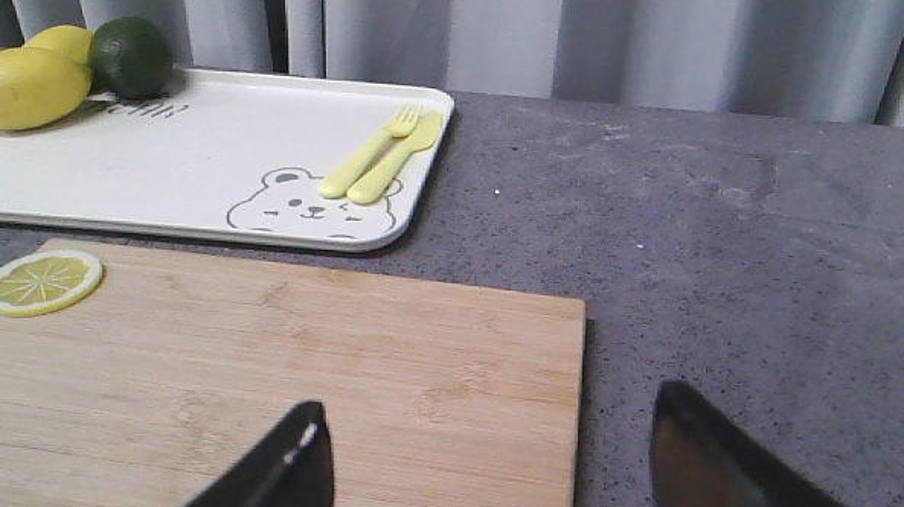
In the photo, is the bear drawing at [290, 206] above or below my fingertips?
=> The bear drawing at [290, 206] appears above the fingertips in the photo.
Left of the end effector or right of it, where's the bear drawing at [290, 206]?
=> Looks like left.
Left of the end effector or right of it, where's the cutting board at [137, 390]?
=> Looks like left.
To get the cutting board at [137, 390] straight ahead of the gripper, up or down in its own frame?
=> It's down.
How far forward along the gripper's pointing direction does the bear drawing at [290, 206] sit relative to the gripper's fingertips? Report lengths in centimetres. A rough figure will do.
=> 40 centimetres or so.
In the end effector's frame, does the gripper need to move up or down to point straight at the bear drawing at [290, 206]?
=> It's down in the gripper's frame.
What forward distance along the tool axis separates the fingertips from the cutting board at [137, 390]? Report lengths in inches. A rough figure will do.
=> Something like 8 inches.
